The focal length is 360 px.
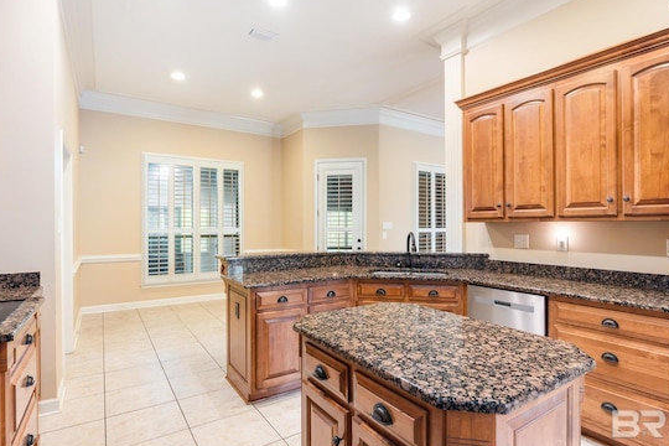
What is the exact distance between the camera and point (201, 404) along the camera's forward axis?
272 cm

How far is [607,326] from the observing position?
6.71 feet

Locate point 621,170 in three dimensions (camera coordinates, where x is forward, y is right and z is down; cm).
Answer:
(224, 179, -33)

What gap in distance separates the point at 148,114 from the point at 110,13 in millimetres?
2603

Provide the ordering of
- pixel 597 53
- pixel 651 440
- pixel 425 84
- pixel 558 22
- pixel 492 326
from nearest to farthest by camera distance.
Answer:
1. pixel 492 326
2. pixel 651 440
3. pixel 597 53
4. pixel 558 22
5. pixel 425 84

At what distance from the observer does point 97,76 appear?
4.64 m

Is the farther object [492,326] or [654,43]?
[654,43]

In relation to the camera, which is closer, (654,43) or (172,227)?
(654,43)

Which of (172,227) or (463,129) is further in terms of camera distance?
(172,227)

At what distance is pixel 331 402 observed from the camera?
1.26 m

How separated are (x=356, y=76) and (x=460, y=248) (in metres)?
2.68

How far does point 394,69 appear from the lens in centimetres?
457

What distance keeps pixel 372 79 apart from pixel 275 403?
405 centimetres

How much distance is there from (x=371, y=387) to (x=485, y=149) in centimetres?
251

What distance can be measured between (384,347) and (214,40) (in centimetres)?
376

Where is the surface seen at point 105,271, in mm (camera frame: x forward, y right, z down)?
(5393, -3372, 724)

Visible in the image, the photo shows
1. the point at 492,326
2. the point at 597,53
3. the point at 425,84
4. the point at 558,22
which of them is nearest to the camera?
the point at 492,326

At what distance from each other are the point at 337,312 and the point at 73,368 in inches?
121

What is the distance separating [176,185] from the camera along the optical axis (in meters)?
5.93

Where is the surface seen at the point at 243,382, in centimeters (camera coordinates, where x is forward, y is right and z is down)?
(280, -70, 123)

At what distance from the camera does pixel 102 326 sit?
15.4 feet

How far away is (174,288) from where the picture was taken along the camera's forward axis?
593 cm

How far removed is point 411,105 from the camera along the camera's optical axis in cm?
593
